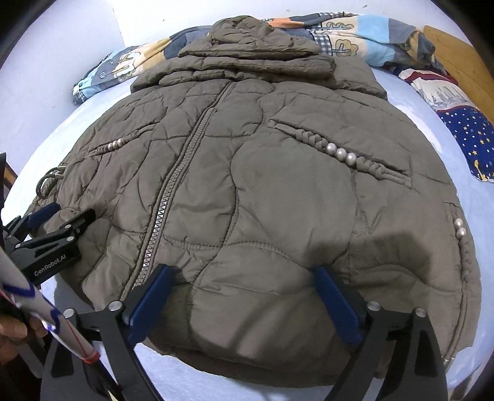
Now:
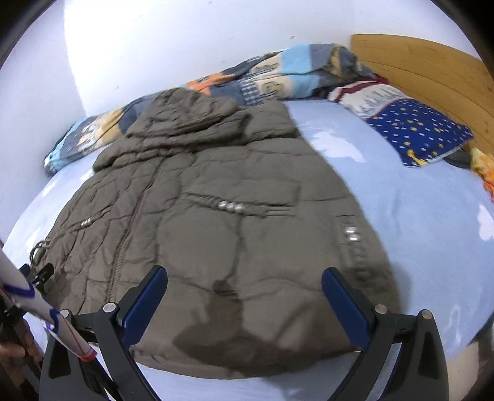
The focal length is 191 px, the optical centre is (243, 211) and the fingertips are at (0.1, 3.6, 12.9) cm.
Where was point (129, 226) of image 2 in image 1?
[182, 151]
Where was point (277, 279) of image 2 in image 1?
[396, 266]
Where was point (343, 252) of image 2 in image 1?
[455, 246]
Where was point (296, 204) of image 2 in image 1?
[410, 174]
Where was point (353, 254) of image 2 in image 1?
[461, 251]
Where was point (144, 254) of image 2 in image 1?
[213, 198]
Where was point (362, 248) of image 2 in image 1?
[468, 245]
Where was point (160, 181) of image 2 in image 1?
[230, 101]
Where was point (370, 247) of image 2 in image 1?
[471, 248]
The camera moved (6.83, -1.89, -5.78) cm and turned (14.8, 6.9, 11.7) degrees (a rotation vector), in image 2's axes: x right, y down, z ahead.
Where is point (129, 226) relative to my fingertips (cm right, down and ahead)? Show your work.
In image 1: (182, 151)
Lens distortion: too large to triangulate
Depth by eye: about 20.9 cm
Right of the camera: about -14.5 cm
Down from the camera: about 1.9 cm
Offset = (right, down, depth) - fingertips = (-14.5, 1.9, 20.9) - (0.1, 3.6, 12.9) = (-14.6, -1.7, 8.0) cm
Between the fingers? no
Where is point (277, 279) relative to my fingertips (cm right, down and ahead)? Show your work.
In image 1: (396, 266)
Lens distortion: too large to triangulate
Depth by eye: about 14.4 cm
Right of the camera: about 2.7 cm
Down from the camera: about 5.4 cm
Offset = (right, down, depth) - fingertips = (2.7, 5.4, 14.4) - (0.1, 3.6, 12.9) = (2.6, 1.8, 1.5) cm
Between the fingers? no
